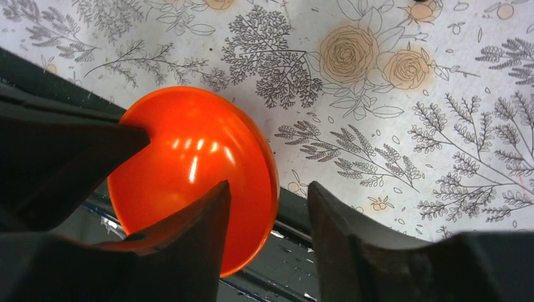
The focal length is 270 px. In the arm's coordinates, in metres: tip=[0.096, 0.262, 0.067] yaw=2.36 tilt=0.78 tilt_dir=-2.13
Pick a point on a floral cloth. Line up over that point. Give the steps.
Floral cloth: at (381, 85)
Where the gripper would land: (268, 187)
Offset right in the image ≈ 0.067 m
Offset up in the image ≈ 0.061 m
Image right, in the arm's axes = (cos(yaw), sin(yaw)) = (cos(2.36), sin(2.36)) = (-0.710, 0.704)
Image up, in the arm's axes = (-sin(yaw), cos(yaw)) = (-0.704, -0.710)
Move = offset right × image right + offset up × image up = 0.067 × (-0.710, 0.704) + 0.061 × (-0.704, -0.710) = (-0.091, 0.004) m
New position = tip + move = (0.096, 0.262) + (-0.091, 0.004) = (0.005, 0.266) m
Length of the move = √((-0.091)² + 0.004²) = 0.091 m
Already lined up (within 0.02 m)? 0.091 ≥ 0.02, so no
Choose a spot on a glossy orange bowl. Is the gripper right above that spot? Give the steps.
Glossy orange bowl: at (208, 148)
Where the gripper would land: (268, 187)
Offset right in the image ≈ -0.046 m
Offset up in the image ≈ 0.018 m
Image right, in the arm's axes = (cos(yaw), sin(yaw)) = (cos(2.36), sin(2.36)) = (-0.710, 0.704)
Image up, in the arm's axes = (-sin(yaw), cos(yaw)) = (-0.704, -0.710)
Move = offset right × image right + offset up × image up = -0.046 × (-0.710, 0.704) + 0.018 × (-0.704, -0.710) = (0.020, -0.045) m
New position = tip + move = (0.096, 0.262) + (0.020, -0.045) = (0.116, 0.217) m
Length of the move = √(0.020² + (-0.045)²) = 0.049 m
Lined up (within 0.02 m)? 0.049 ≥ 0.02, so no
